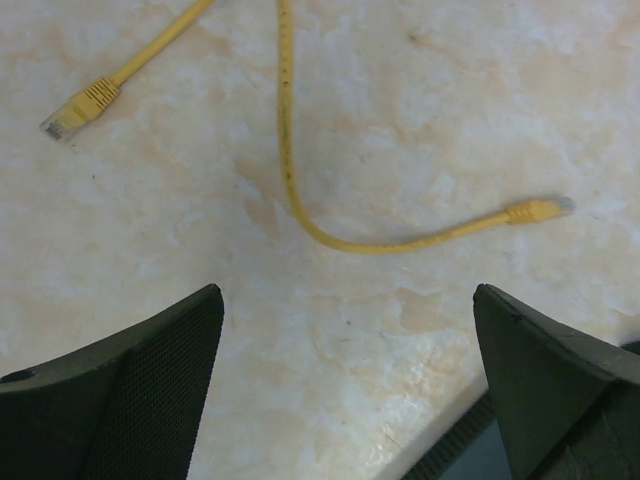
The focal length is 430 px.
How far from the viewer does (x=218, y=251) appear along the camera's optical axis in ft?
0.84

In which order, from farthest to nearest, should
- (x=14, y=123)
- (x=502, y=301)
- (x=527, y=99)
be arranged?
1. (x=527, y=99)
2. (x=14, y=123)
3. (x=502, y=301)

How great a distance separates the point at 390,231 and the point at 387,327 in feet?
0.19

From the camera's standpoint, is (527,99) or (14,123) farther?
(527,99)

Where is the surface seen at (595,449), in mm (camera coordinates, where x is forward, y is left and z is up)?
(74, -50, -38)

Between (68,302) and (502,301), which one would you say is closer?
(502,301)

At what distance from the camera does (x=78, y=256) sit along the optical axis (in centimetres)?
24.8

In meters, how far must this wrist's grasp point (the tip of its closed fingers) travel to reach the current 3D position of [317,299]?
0.11

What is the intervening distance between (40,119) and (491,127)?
265 mm

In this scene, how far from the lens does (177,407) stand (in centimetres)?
11.0

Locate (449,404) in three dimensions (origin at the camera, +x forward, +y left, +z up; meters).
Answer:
(0.267, -0.082, -0.104)

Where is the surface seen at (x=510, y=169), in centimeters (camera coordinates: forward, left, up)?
(27.1, -12.3, 4.6)

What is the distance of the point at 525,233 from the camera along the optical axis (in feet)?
0.89

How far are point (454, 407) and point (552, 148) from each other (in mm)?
180

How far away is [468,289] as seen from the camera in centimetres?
26.9

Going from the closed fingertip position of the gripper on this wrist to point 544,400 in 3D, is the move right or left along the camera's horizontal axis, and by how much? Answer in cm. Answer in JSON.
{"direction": "right", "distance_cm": 4.0}

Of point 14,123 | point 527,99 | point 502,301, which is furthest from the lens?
point 527,99

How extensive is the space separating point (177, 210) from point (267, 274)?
6.3 cm

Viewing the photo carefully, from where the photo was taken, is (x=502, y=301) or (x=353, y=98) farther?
(x=353, y=98)

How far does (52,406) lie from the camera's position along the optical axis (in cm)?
6.5

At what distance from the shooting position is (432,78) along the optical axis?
266 mm

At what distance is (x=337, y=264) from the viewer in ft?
0.86

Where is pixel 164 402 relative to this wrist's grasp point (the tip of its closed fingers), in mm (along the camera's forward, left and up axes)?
(-46, 46, -19)

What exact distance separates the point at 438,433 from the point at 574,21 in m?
0.28

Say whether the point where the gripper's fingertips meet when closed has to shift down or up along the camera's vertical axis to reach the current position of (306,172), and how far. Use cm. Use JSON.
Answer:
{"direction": "up", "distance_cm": 6.0}

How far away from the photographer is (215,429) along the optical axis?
25.5cm

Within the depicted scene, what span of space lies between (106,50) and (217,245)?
0.12 meters
